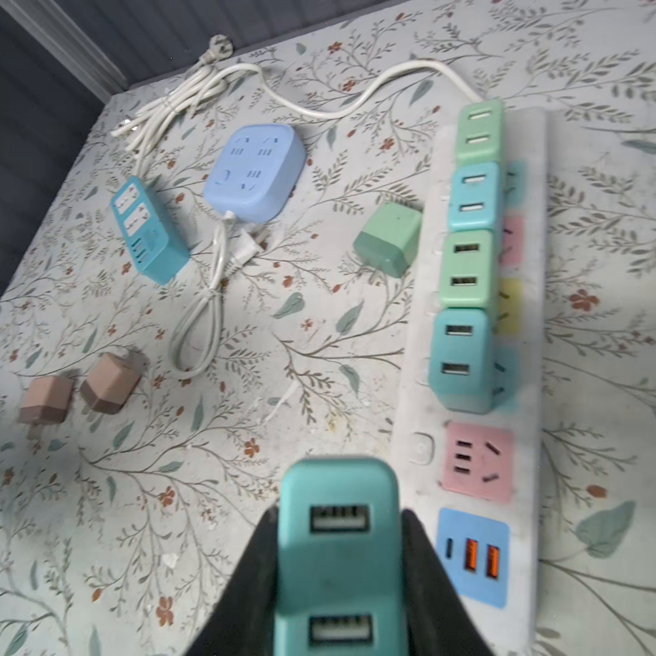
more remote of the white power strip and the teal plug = white power strip
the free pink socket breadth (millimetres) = 33
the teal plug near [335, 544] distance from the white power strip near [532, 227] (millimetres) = 216
